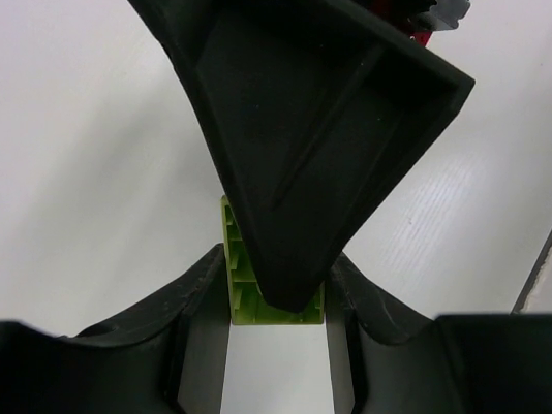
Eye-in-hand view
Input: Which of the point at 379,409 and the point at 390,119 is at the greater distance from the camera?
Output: The point at 390,119
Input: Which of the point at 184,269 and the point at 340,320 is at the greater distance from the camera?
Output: The point at 184,269
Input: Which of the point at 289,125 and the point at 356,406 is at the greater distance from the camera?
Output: The point at 289,125
